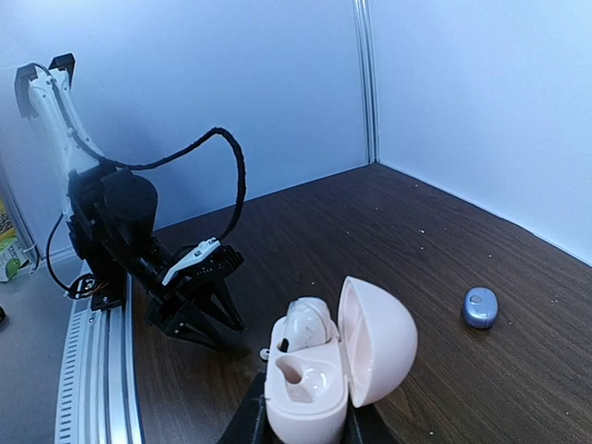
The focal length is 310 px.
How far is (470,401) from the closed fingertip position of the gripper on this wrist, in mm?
282

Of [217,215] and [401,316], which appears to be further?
[217,215]

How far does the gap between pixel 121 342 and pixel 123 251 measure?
0.558ft

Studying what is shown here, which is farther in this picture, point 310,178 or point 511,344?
point 310,178

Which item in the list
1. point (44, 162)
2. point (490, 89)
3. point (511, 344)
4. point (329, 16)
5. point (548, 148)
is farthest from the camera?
point (329, 16)

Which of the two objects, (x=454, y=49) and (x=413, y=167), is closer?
(x=454, y=49)

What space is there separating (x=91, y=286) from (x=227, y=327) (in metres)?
0.317

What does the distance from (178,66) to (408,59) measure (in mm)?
553

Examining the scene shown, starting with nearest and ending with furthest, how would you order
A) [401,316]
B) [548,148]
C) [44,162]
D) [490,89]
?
[401,316]
[548,148]
[490,89]
[44,162]

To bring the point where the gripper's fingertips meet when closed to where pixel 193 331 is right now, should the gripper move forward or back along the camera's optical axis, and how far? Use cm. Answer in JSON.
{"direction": "forward", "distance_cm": 24.9}

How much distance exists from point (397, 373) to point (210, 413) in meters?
0.306

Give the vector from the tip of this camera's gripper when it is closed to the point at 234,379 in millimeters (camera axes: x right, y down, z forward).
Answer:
(-79, 133, 239)

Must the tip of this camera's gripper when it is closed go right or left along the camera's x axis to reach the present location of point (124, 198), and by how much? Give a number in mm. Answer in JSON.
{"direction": "left", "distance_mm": 178}

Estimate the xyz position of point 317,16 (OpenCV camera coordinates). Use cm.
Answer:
(4.6, -53.7, 70.8)

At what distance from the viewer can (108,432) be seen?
0.846 feet

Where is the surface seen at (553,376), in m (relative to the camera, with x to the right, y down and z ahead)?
(0.296, 0.184, 0.251)

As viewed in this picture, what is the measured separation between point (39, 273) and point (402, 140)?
100.2 cm

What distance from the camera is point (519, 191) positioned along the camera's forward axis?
52.4cm

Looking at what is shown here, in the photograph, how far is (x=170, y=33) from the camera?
1.900ft

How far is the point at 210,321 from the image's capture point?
1.372 feet

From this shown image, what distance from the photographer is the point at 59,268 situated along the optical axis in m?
0.579

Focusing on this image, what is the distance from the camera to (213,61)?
0.650m

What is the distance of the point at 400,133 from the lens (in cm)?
81.1

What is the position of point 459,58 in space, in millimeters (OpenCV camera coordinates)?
(340, -345, 552)

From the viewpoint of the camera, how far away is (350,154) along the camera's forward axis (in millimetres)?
925

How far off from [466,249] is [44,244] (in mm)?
945

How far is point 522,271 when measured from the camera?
41.5cm
